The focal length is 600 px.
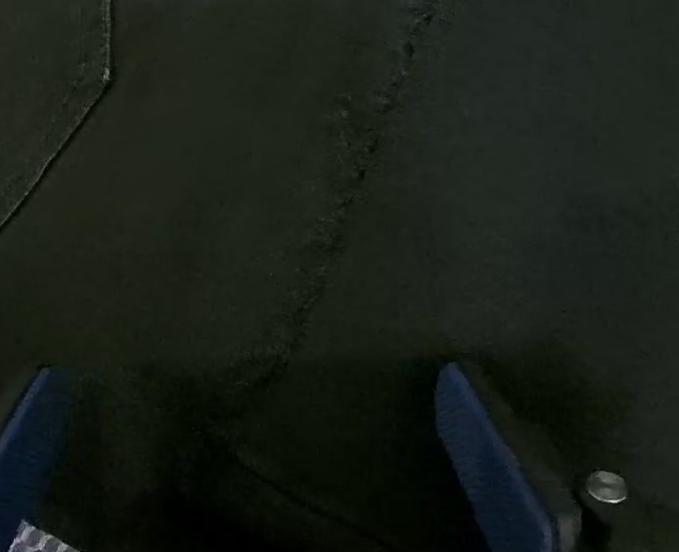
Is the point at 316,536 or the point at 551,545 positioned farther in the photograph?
the point at 316,536

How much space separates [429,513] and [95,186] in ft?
0.361

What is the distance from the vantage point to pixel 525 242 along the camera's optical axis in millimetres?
123

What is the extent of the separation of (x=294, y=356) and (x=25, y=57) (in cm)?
12.1

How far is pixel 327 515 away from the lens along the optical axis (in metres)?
0.115

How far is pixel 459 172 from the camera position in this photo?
129 millimetres

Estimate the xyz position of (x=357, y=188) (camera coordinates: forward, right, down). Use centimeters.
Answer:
(13.2, 0.4, -1.9)

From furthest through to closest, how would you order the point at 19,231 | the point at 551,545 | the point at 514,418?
the point at 19,231
the point at 514,418
the point at 551,545

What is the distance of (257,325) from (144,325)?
0.027 meters

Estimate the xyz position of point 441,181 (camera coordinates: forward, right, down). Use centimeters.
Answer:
(12.9, 2.2, -2.0)

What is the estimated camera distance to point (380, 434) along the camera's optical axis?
0.118m

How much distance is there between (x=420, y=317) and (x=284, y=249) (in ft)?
0.108

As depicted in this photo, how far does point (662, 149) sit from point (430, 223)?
2.26 inches

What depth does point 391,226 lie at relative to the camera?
128 mm

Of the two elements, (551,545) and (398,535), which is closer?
(551,545)

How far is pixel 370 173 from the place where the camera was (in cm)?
13.2

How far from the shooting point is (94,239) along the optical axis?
0.456 ft

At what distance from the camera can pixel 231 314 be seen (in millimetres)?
129

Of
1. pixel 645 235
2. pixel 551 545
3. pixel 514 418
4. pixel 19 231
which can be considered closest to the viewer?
pixel 551 545

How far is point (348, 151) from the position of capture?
0.135 m

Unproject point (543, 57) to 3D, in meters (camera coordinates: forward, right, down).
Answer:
(0.133, 0.051, -0.051)

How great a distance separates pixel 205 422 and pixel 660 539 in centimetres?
9.1
